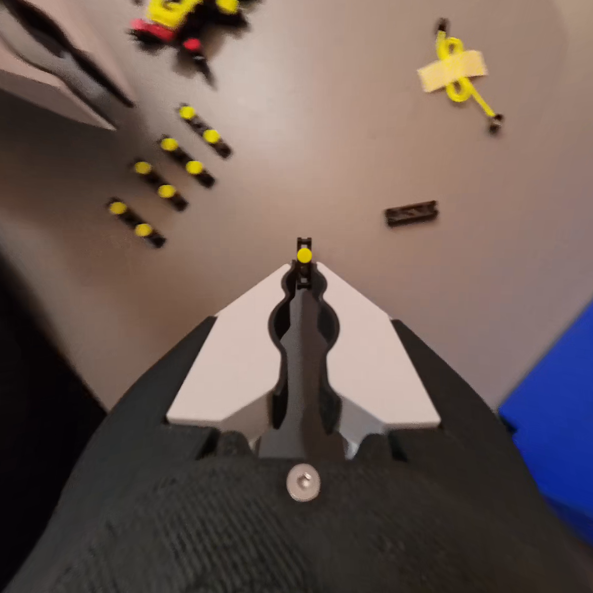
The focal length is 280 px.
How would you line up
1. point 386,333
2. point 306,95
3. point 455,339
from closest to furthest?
point 386,333
point 455,339
point 306,95

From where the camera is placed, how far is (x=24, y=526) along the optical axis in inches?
7.07

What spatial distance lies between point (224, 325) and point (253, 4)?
22.2cm

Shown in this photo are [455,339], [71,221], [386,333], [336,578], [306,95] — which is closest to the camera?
[336,578]

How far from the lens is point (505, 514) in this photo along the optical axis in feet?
0.162

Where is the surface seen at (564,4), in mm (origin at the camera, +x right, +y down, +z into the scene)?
(153, -167, 150)

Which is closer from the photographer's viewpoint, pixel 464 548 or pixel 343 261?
pixel 464 548

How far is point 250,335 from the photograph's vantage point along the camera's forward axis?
0.088 metres

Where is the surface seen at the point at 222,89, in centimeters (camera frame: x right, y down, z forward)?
(-4.8, -13.6, 18.2)

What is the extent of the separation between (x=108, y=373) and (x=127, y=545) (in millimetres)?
168

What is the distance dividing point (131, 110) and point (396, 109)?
0.175 m

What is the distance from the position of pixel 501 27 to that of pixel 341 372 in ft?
0.730

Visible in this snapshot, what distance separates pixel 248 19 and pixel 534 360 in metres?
0.270

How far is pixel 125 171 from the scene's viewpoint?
0.190m

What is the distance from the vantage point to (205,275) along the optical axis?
17.8 centimetres

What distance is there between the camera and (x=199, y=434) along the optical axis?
6.3 cm

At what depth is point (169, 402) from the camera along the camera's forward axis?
69 millimetres

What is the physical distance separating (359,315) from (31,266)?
0.750ft

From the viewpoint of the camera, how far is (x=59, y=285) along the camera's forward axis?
0.194m

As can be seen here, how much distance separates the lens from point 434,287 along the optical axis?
0.507 ft

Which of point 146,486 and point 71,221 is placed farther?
point 71,221

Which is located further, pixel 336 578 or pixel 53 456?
pixel 53 456

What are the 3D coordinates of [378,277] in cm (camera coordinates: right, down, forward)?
(4.8, -1.1, 16.0)
